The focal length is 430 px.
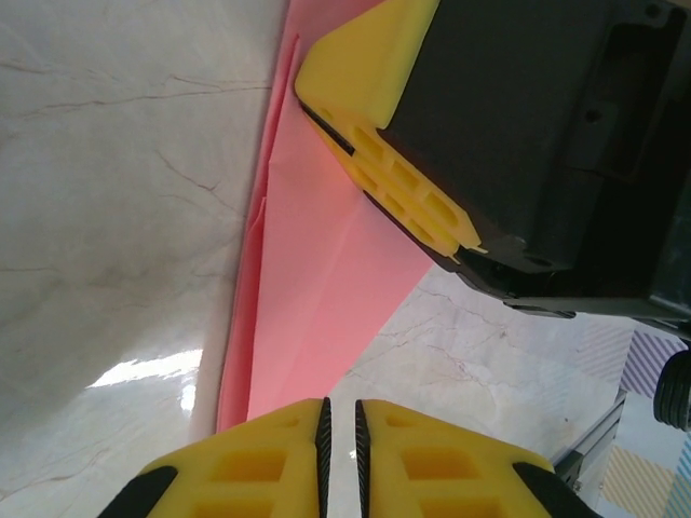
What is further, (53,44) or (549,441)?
(549,441)

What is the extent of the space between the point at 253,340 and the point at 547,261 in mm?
83

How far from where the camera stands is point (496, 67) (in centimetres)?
8.3

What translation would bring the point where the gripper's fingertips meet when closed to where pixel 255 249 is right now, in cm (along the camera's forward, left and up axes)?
(2.8, 2.5, 3.8)

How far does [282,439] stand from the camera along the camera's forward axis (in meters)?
0.07

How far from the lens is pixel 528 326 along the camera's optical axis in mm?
280

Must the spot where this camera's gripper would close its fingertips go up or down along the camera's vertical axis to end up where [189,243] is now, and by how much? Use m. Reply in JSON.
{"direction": "up", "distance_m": 0.039}

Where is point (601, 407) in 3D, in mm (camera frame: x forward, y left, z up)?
(513, -321, -180)

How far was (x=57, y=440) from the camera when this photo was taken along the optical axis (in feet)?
0.31

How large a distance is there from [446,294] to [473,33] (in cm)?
13.2

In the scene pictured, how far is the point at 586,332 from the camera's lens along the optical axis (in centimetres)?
38.5

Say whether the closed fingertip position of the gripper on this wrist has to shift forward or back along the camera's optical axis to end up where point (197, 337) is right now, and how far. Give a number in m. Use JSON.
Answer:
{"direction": "forward", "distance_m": 0.021}

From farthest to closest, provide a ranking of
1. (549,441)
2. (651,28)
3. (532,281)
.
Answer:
(549,441) > (532,281) > (651,28)

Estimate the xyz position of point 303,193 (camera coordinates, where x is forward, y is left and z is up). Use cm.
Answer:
(12.8, 1.1, 2.0)

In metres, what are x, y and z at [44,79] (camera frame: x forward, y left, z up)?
(0.080, 0.056, 0.034)

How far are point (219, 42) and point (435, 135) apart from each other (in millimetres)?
58

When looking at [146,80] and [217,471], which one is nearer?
[217,471]

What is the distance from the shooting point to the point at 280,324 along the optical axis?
13.3cm

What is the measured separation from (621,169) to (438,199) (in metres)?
0.04

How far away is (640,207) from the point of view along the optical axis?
0.255 feet

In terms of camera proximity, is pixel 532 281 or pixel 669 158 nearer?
pixel 669 158

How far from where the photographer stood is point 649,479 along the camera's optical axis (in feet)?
1.94

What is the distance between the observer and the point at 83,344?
9.5cm

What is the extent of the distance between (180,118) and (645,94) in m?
0.10

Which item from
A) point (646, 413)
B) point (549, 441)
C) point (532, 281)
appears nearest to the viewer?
point (532, 281)

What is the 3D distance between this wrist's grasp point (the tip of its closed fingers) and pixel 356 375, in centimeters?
7.4

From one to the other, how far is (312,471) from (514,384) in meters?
0.26
